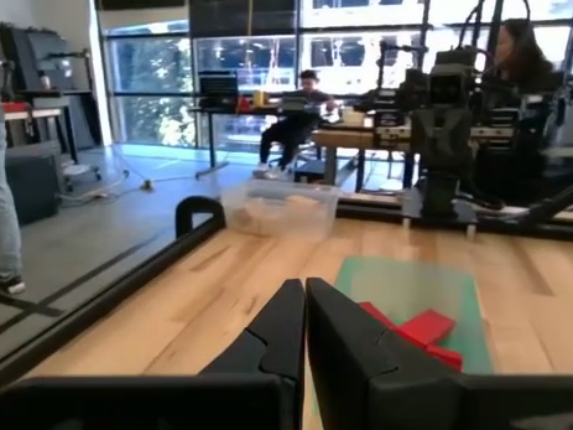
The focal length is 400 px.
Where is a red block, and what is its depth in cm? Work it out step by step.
Location: (428, 327)
Edges: (420, 313), (437, 341)
Span in pixels = √((437 − 420)² + (341 − 313)²) = 33 px
Physical span ≈ 3.2 cm
Depth = focal length × physical span ÷ span in pixels = 400 × 3.2 ÷ 33 = 38.8 cm
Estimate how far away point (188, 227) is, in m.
0.74
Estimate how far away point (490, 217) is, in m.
0.70
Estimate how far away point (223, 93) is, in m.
4.58
